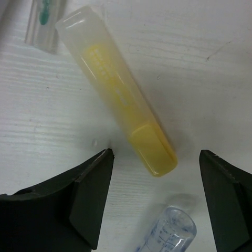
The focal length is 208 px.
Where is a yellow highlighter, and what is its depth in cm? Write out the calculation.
Pixel: (117, 91)
Endpoints: (70, 13), (173, 168)
Span in pixels = √((173 − 70)² + (168 − 13)²) = 186 px
Actual span ≈ 12.1 cm
Distance = focal length × actual span ÷ span in pixels = 208 × 12.1 ÷ 186 = 13.5 cm
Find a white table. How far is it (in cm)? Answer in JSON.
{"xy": [251, 63], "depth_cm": 14.4}
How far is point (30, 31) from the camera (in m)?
0.114
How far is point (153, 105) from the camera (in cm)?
14.2
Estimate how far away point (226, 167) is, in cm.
10.4
